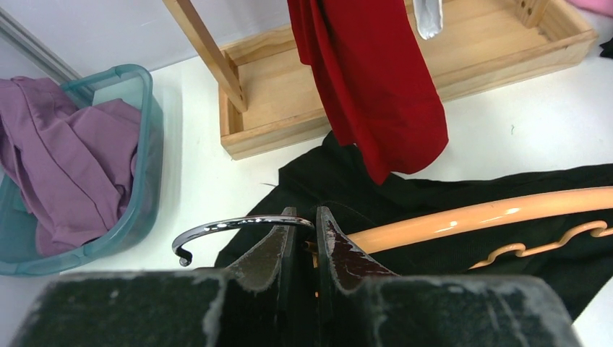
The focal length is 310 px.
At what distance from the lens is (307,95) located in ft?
1.823

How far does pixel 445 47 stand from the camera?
54.3cm

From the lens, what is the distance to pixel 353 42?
0.795 ft

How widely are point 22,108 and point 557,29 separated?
856 millimetres

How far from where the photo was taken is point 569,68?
47.8 cm

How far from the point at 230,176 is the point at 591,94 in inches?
21.98

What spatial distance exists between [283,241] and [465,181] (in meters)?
0.389

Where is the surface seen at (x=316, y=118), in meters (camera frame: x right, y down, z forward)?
(0.007, -0.085, 0.478)

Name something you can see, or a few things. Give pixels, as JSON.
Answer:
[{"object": "chrome hook", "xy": [224, 225]}]

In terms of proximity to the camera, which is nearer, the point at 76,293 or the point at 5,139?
the point at 76,293

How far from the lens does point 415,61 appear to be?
0.829 ft

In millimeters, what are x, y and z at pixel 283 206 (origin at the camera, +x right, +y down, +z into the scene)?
(-41, 46, 458)

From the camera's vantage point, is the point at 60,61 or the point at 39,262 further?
the point at 60,61

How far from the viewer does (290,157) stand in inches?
19.99

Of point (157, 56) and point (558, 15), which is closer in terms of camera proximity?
point (558, 15)

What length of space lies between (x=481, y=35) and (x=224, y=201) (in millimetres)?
521

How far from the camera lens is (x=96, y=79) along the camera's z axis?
0.586 m

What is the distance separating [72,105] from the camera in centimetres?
58.0
